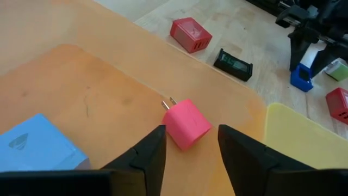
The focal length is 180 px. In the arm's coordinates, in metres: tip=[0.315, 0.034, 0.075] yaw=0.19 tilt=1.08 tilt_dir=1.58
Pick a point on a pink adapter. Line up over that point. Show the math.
Pink adapter: at (185, 123)
Where the gripper would land: (159, 171)
Offset right in the image ≈ 0.015 m
Offset up in the image ≈ 0.035 m
Image right, in the arm's axes = (cos(yaw), sin(yaw)) = (cos(0.19), sin(0.19)) = (0.982, 0.189)
Image up, in the arm's axes = (-sin(yaw), cos(yaw)) = (-0.189, 0.982)
Move = offset right × image right + offset up × image up = 0.015 × (0.982, 0.189) + 0.035 × (-0.189, 0.982) = (0.008, 0.037) m
New position = tip + move = (0.315, 0.034) + (0.008, 0.037) = (0.323, 0.071) m
Distance to move = √(0.008² + 0.037²) = 0.038 m
Lined up already (within 0.02 m)? 0.038 ≥ 0.02, so no
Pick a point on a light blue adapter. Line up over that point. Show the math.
Light blue adapter: at (37, 144)
Where the gripper would land: (159, 171)
Offset right in the image ≈ -0.098 m
Offset up in the image ≈ 0.000 m
Image right, in the arm's axes = (cos(yaw), sin(yaw)) = (cos(0.19), sin(0.19)) = (0.982, 0.189)
Image up, in the arm's axes = (-sin(yaw), cos(yaw)) = (-0.189, 0.982)
Move = offset right × image right + offset up × image up = -0.098 × (0.982, 0.189) + 0.000 × (-0.189, 0.982) = (-0.096, -0.019) m
New position = tip + move = (0.315, 0.034) + (-0.096, -0.019) = (0.219, 0.015) m
Distance to move = √((-0.096)² + (-0.019)²) = 0.098 m
Lined up already (within 0.02 m)? 0.098 ≥ 0.02, so no
